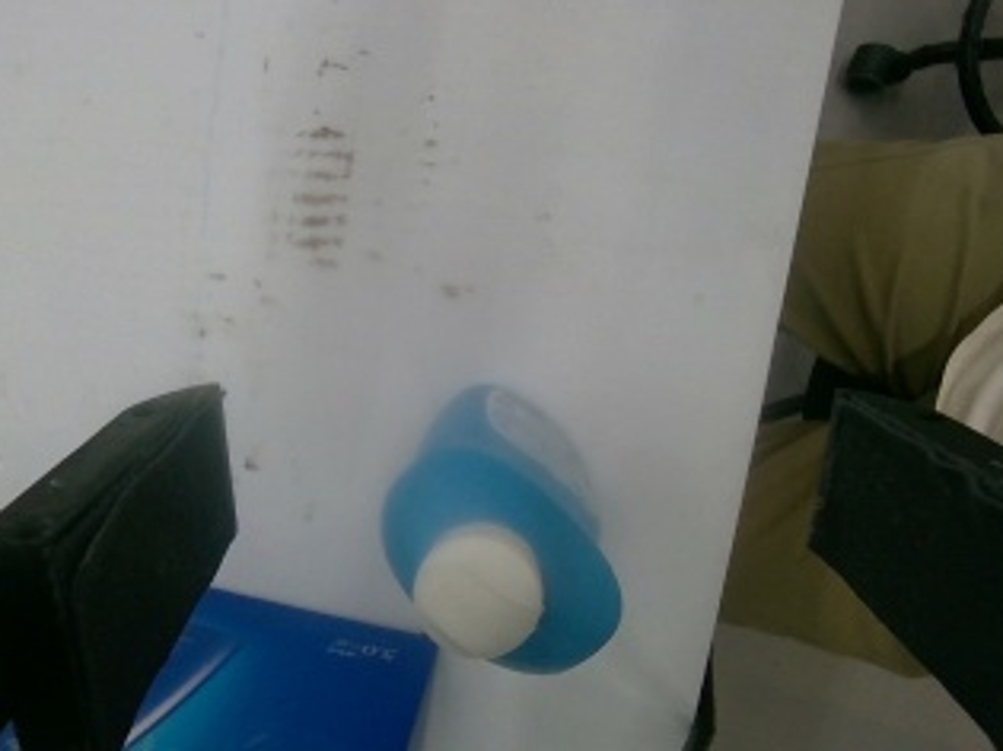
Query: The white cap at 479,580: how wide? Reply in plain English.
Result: Something like 1.3 inches.
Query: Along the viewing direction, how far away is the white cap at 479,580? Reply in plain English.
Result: 6.7 inches or so.
